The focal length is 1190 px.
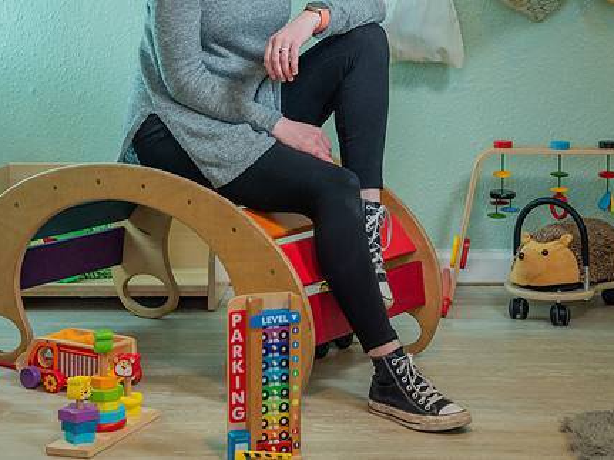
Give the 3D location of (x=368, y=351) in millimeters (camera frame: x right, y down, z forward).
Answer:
(104, 206, 2029)

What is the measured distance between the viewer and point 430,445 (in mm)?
1880

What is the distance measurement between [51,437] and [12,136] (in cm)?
139

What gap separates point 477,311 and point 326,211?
3.17ft

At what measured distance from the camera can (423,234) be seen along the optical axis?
240cm

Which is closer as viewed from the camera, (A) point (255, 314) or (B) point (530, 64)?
(A) point (255, 314)

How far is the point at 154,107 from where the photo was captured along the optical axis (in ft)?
7.03

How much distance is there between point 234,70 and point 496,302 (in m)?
1.14

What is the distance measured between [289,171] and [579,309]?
1.11m

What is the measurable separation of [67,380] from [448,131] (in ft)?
4.81

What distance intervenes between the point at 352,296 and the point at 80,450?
51 cm

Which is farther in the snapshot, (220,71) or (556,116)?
(556,116)

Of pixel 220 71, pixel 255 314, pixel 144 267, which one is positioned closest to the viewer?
pixel 255 314

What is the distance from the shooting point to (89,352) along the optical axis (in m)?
2.12

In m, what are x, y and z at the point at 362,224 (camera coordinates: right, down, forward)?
(0.09, -0.01, 2.02)

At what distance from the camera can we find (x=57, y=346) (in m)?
2.18

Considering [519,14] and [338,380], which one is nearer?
[338,380]

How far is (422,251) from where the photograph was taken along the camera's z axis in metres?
2.41

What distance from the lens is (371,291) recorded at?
2003 mm

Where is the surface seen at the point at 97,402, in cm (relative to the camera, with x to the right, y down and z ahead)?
(-33, 27, 190)

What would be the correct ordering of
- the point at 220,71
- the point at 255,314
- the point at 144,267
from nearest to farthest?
the point at 255,314 → the point at 220,71 → the point at 144,267

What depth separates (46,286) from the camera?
2962mm

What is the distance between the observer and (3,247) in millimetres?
2266
